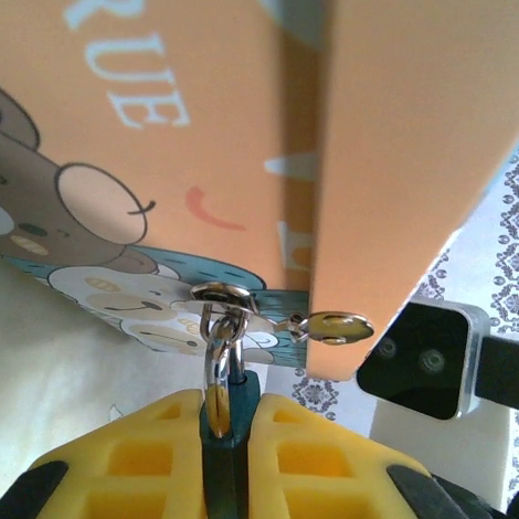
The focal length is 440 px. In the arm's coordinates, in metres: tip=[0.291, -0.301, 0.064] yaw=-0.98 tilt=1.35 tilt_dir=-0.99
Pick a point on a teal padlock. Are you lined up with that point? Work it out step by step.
Teal padlock: pixel (231, 455)
Spot straight below the gripper: (33, 383)
Gap right in the image ≈ -0.016 m (measured parallel to the ground, though from here the point appears right of the landing spot)
Gap up in the image ≈ 0.010 m (measured parallel to the ground, though from here the point appears below the landing spot)
Image right, in the arm's axes = (cos(yaw), sin(yaw)) = (cos(-0.98), sin(-0.98)) = (0.557, -0.830)
Image up, in the arm's axes = (-sin(yaw), cos(yaw)) = (0.830, 0.557)
Move = gap right × image right + gap up × image up = -0.016 × (0.557, -0.830) + 0.010 × (0.830, 0.557) = (-0.001, 0.019) m
New position = tip + move = (0.291, -0.301) + (-0.001, 0.019) = (0.290, -0.282) m
Length of the move = √((-0.001)² + 0.019²) = 0.019 m
Lined up (within 0.02 m)? 0.019 < 0.02, so yes
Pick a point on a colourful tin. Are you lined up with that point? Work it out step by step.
Colourful tin: pixel (152, 124)
Spot straight below the gripper: (33, 383)
Gap right in the image ≈ -0.020 m (measured parallel to the ground, though from here the point appears right of the landing spot)
Gap up in the image ≈ 0.065 m
Image right, in the arm's axes = (cos(yaw), sin(yaw)) = (cos(-0.98), sin(-0.98)) = (0.557, -0.830)
Image up, in the arm's axes = (-sin(yaw), cos(yaw)) = (0.830, 0.557)
Move = gap right × image right + gap up × image up = -0.020 × (0.557, -0.830) + 0.065 × (0.830, 0.557) = (0.043, 0.053) m
New position = tip + move = (0.291, -0.301) + (0.043, 0.053) = (0.334, -0.248) m
Length of the move = √(0.043² + 0.053²) = 0.068 m
Lined up (within 0.02 m)? 0.068 ≥ 0.02, so no
